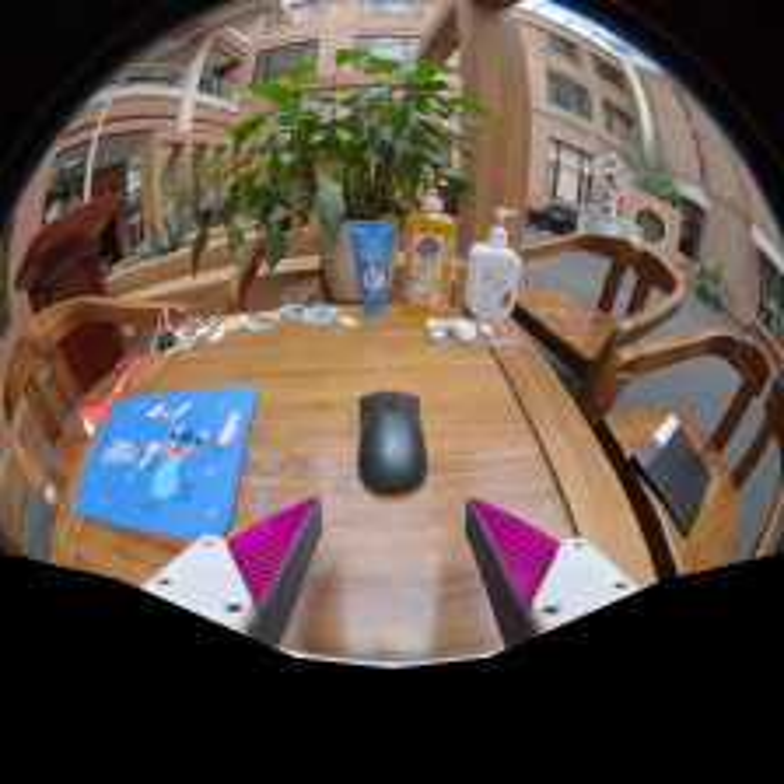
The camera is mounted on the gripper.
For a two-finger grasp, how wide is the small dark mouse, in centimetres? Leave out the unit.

5.2

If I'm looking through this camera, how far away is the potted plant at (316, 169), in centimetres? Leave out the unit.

65.7

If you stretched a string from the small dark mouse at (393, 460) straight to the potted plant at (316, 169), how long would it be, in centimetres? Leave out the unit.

80.7

